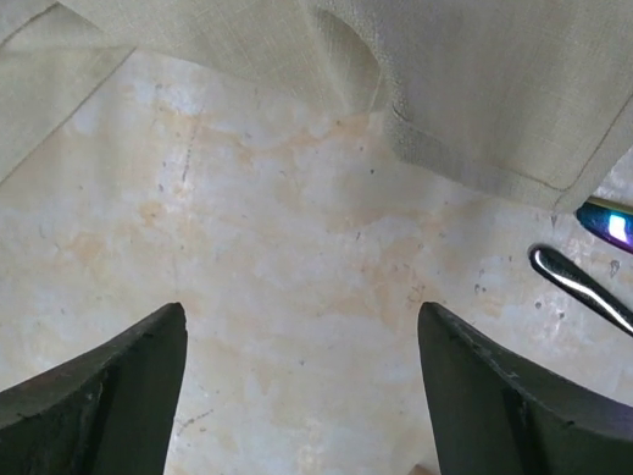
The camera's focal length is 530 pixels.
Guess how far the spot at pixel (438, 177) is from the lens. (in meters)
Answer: It's about 0.213 meters away.
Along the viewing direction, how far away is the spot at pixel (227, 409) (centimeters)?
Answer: Maybe 28.1 centimeters.
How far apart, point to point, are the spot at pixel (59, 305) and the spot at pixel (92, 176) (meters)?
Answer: I'd say 0.083 meters.
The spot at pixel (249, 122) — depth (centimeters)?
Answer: 23.2 centimeters from the camera.
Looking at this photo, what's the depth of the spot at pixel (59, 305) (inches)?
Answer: Somewhere near 11.7 inches.
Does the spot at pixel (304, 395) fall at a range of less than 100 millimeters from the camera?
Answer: no
